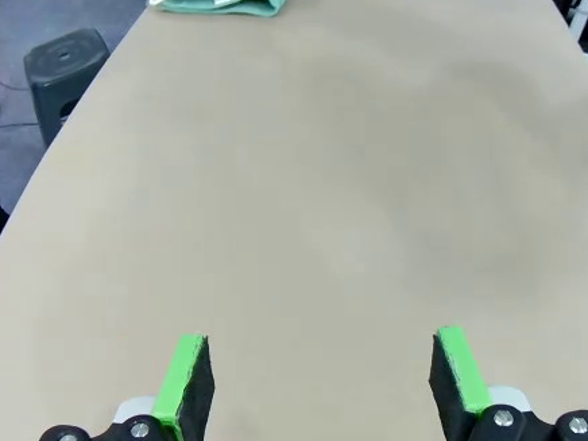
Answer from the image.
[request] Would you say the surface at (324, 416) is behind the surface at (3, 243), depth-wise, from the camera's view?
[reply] no
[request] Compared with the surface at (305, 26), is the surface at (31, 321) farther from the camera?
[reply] no
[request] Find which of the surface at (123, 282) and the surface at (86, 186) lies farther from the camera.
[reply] surface at (86, 186)
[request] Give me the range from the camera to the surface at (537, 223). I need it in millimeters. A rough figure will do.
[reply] 382
